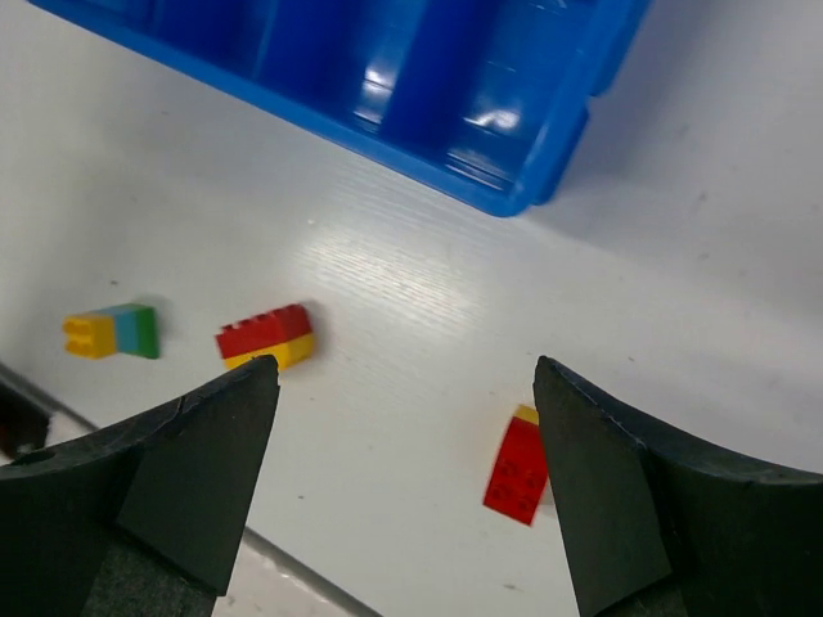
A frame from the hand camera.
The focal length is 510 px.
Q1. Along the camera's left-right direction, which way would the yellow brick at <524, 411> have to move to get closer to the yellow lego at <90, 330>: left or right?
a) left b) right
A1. a

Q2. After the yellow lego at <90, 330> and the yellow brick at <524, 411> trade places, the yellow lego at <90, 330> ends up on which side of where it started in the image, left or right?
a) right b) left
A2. a

